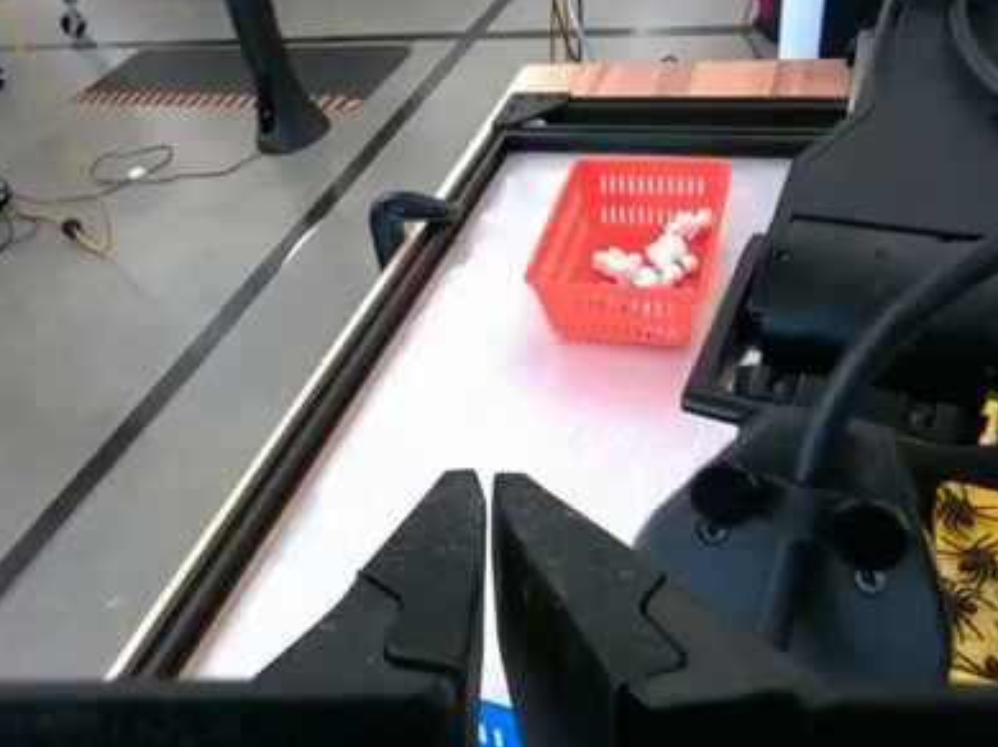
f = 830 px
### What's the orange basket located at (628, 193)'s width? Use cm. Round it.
About 13cm.

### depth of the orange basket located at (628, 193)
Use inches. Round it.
Depth: 24in.

